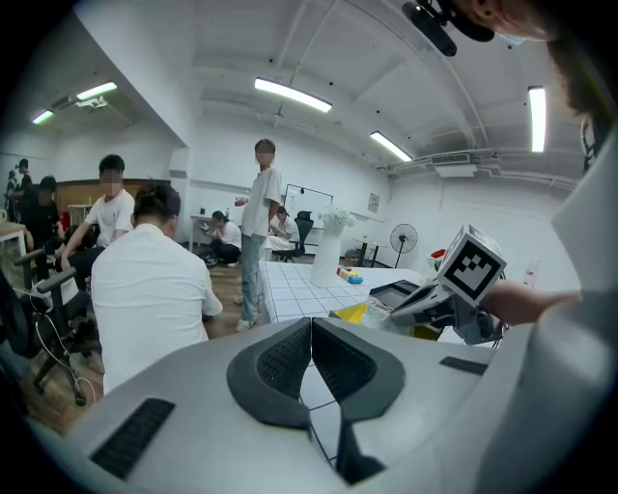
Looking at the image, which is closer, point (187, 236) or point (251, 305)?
point (251, 305)

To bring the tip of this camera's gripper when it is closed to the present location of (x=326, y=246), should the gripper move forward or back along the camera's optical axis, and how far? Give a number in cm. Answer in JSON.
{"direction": "forward", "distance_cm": 40.3}

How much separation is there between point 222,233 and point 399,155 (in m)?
3.900

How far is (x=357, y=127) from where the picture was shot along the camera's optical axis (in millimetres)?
2771

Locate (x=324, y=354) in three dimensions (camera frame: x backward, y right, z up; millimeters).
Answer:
(-87, 11, -76)

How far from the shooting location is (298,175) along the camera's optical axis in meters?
3.302

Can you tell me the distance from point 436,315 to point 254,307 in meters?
1.352

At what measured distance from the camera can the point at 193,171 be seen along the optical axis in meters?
2.467

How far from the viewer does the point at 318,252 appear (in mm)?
532

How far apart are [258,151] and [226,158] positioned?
2262mm

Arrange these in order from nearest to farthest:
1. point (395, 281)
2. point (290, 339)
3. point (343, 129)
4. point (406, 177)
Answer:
point (290, 339) < point (395, 281) < point (343, 129) < point (406, 177)

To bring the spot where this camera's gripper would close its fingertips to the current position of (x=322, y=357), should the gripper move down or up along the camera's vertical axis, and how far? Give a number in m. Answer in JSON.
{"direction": "down", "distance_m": 0.027}

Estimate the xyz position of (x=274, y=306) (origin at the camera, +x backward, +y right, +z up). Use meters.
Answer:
(-0.356, -0.088, -0.157)

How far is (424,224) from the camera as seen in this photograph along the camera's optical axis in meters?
3.387

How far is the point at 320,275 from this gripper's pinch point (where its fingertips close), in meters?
0.416

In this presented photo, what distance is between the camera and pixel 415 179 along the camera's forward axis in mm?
3663

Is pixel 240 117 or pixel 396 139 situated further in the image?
pixel 396 139

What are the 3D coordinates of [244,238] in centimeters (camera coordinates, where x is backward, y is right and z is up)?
(-124.7, -57.7, 6.3)

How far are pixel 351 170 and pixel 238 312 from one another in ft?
13.729

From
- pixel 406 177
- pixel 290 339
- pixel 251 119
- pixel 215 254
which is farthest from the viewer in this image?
pixel 406 177

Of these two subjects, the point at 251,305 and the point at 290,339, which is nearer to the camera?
the point at 290,339

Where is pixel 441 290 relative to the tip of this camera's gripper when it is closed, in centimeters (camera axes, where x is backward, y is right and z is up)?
(-5.4, 18.5, -1.2)

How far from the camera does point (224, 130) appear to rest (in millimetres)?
2462

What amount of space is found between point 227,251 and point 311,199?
2.252 meters

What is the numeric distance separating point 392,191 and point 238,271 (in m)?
5.115

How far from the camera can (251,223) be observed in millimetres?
1208

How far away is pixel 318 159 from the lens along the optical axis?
11.087 feet
